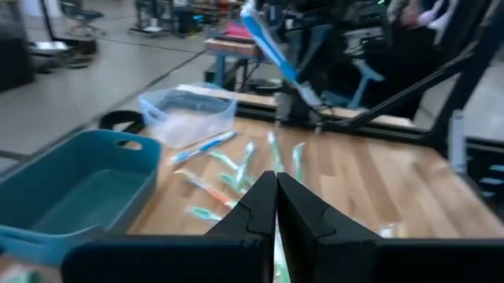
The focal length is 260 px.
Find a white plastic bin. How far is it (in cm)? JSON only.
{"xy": [183, 110], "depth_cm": 70.7}
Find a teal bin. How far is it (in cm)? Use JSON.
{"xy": [74, 196], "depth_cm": 39.5}
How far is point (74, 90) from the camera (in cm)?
288.0
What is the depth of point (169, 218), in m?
0.384
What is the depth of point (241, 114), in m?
0.714
